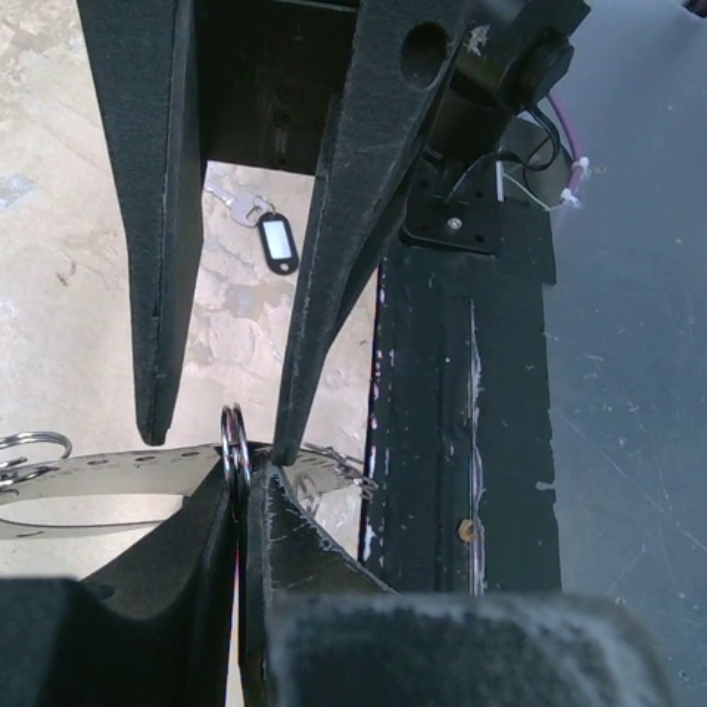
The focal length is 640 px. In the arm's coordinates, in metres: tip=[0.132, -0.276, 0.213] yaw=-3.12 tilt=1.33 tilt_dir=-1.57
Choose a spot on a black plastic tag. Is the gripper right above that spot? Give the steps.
Black plastic tag: at (279, 243)
Going straight down, the gripper lands at: (219, 588)
Gap right in the image ≈ 0.028 m
Gap up in the image ≈ 0.217 m
Image right, in the arm's axes = (cos(yaw), sin(yaw)) = (cos(-3.12), sin(-3.12)) = (-1.000, -0.022)
Image up, in the arm's axes = (-sin(yaw), cos(yaw)) = (0.022, -1.000)
Move = gap right × image right + gap up × image up = 0.028 × (-1.000, -0.022) + 0.217 × (0.022, -1.000) = (-0.023, -0.218) m
Goal = tip + move = (0.132, -0.276) + (-0.023, -0.218) = (0.109, -0.494) m
Distance to move = √((-0.023)² + (-0.218)²) = 0.219 m
Lined up (within 0.02 m)? 0.219 ≥ 0.02, so no
